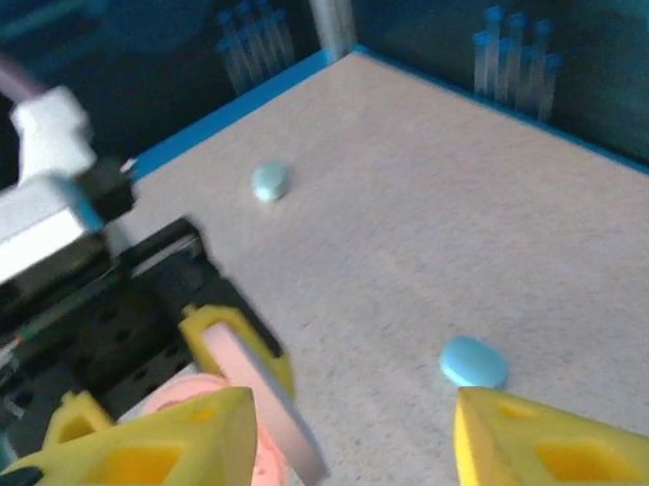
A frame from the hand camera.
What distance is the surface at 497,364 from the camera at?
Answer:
17.4 inches
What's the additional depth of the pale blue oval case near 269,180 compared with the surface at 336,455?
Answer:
8.9 inches
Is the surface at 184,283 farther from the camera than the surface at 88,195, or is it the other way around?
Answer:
the surface at 184,283
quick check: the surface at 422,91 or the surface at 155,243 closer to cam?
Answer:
the surface at 155,243
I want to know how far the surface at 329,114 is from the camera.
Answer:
31.2 inches
